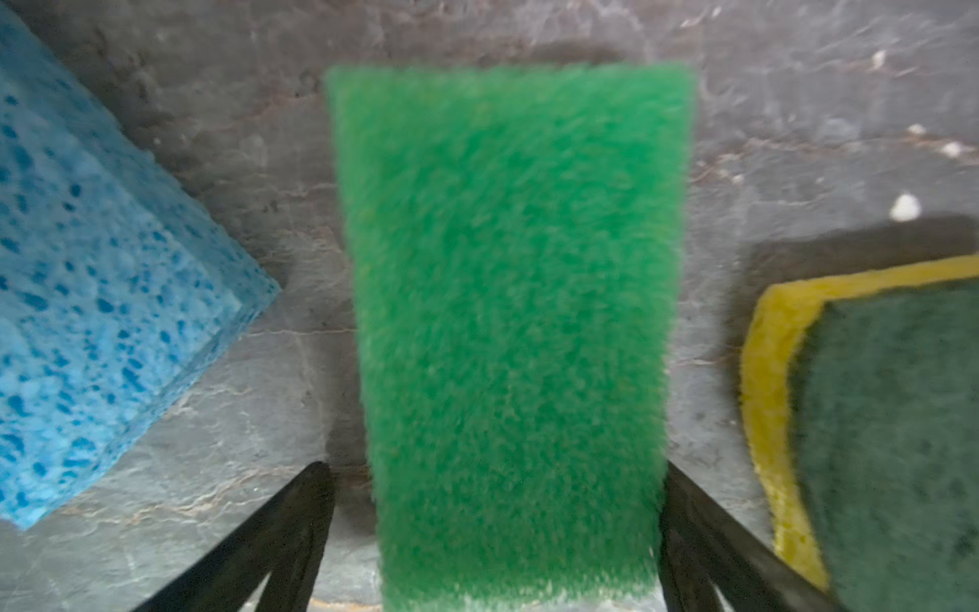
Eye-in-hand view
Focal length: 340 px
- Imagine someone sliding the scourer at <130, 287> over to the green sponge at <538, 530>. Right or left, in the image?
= right
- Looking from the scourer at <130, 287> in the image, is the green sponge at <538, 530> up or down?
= down
